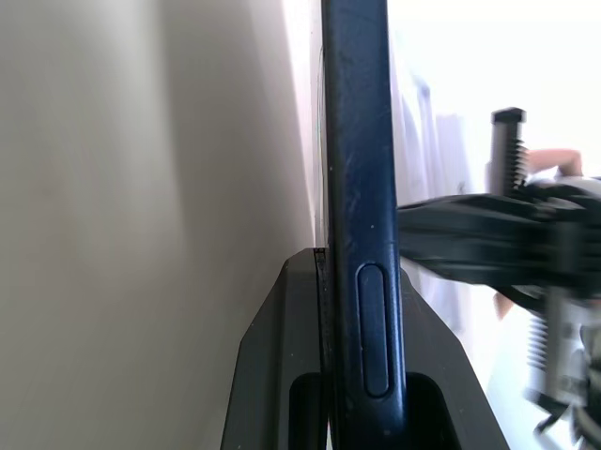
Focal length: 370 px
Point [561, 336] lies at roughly 12.8 centimetres from the camera.
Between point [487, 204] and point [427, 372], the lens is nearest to point [427, 372].
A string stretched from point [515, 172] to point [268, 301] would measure 12.5 centimetres.
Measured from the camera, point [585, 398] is 12.5 centimetres away.
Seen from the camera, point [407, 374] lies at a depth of 6.1 centimetres.
